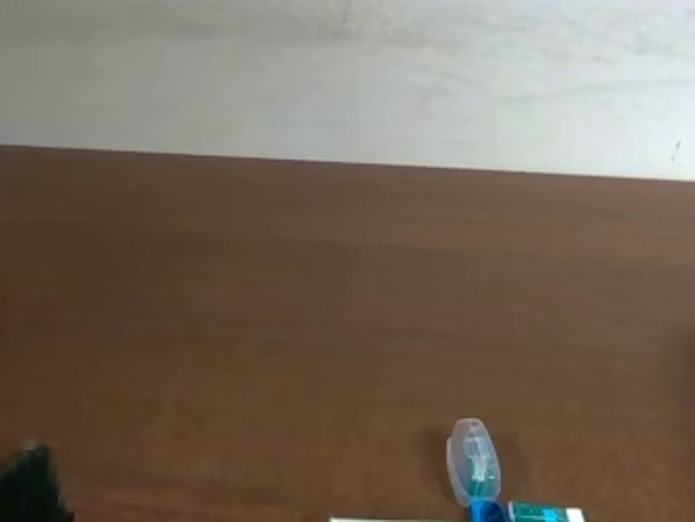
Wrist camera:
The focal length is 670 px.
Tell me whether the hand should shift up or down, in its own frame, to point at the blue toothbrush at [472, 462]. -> down
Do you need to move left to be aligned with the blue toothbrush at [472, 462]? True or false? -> False.
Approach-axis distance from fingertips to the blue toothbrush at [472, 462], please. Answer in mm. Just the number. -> 150
